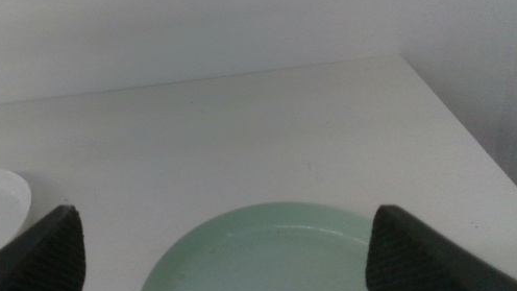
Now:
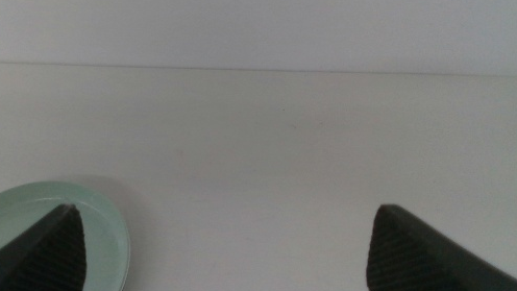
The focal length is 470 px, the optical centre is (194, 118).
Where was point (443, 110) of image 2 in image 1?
[330, 82]
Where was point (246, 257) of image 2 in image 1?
[151, 198]
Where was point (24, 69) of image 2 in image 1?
out of view
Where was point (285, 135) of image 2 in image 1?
[190, 117]
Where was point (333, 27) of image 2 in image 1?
[222, 27]
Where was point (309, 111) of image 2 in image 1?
[212, 99]
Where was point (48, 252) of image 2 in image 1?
on the gripper
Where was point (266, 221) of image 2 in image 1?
[171, 172]
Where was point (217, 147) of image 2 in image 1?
[126, 133]
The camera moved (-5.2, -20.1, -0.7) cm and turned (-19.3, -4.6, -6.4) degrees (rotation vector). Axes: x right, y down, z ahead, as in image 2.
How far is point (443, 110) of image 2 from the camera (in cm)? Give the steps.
Same point in image 1: (330, 82)
Lens distortion: small
Without the rotation = (330, 82) rotated by (19.3, 4.6, 6.4) degrees = (399, -71)
Parallax in y = -71 - 110 = -181 px
Pixels from centre = -71 - 118 = -189 px
Depth = (focal length × move down - pixels from centre × move ahead) / parallax = (470 × (-20.1) - (-189) × (-0.7)) / (-181) = (-9447 - 132.3) / (-181) = -9579.3 / (-181) = 52.9 cm
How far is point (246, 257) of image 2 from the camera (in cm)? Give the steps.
Same point in image 1: (151, 198)
Lens distortion: small
Without the rotation = (151, 198) rotated by (19.3, 4.6, 6.4) degrees = (189, 35)
Parallax in y = 35 - 257 = -222 px
Pixels from centre = 35 - 118 = -83 px
Depth = (focal length × move down - pixels from centre × move ahead) / parallax = (470 × (-20.1) - (-83) × (-0.7)) / (-222) = (-9447 - 58.1) / (-222) = -9505.1 / (-222) = 42.8 cm
